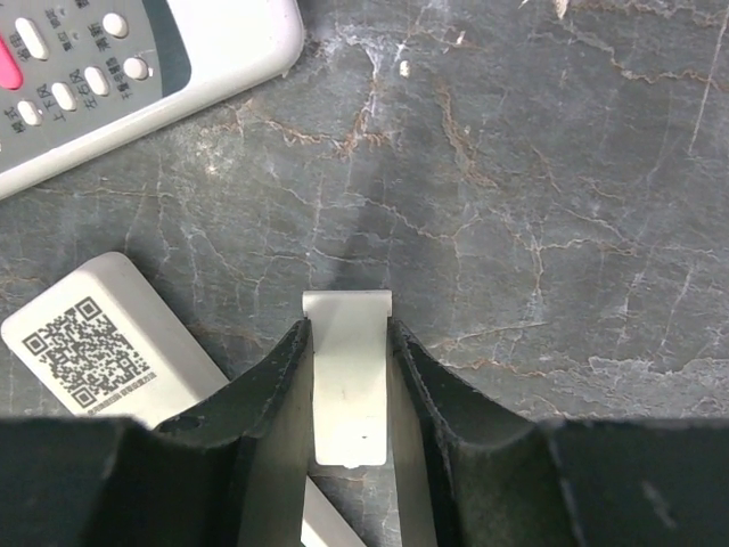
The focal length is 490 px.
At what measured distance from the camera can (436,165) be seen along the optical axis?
13.7cm

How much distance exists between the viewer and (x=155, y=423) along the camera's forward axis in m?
0.139

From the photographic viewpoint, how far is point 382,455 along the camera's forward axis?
16.7cm

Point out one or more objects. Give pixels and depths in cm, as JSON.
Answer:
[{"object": "small white battery cover", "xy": [347, 376], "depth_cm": 15.7}, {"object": "remote", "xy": [103, 342], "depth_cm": 13.1}]

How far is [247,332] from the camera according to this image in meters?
0.153

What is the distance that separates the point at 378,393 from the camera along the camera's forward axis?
0.521 ft

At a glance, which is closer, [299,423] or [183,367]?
[299,423]

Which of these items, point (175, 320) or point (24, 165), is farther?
point (175, 320)

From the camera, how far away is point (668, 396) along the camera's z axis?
0.161 meters

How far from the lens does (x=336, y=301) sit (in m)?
0.149

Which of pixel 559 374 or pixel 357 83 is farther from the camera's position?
pixel 559 374

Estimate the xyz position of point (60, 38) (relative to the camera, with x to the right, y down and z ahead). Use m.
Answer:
(-0.070, -0.054, 0.111)

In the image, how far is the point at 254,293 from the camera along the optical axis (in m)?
0.149

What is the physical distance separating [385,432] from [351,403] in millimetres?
16

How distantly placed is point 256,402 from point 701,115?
136mm

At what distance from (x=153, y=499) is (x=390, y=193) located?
112mm

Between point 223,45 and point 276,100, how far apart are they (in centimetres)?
2.2

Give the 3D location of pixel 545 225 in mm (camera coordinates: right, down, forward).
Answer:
(52, -14, 143)
